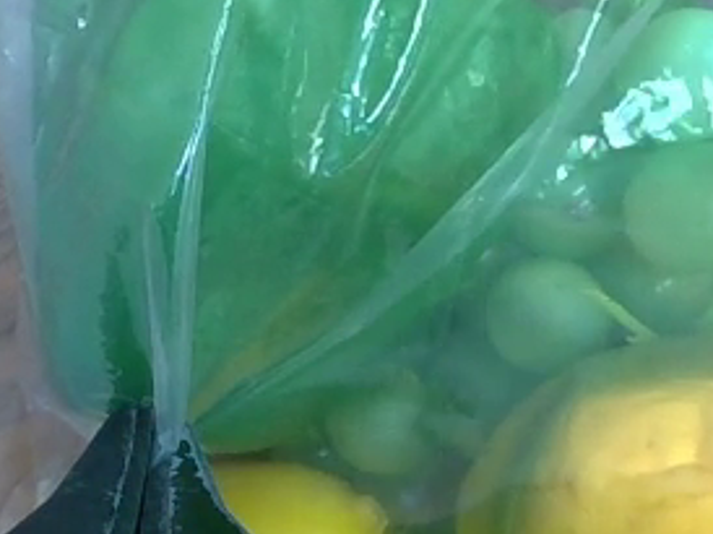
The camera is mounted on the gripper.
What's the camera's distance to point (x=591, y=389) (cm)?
about 13.4 cm
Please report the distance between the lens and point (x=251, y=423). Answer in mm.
about 145 mm
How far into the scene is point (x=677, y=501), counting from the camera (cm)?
about 11.7 cm
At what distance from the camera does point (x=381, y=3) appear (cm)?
about 13.4 cm
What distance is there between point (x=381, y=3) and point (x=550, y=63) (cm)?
about 2.7 cm
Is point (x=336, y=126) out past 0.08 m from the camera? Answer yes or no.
yes
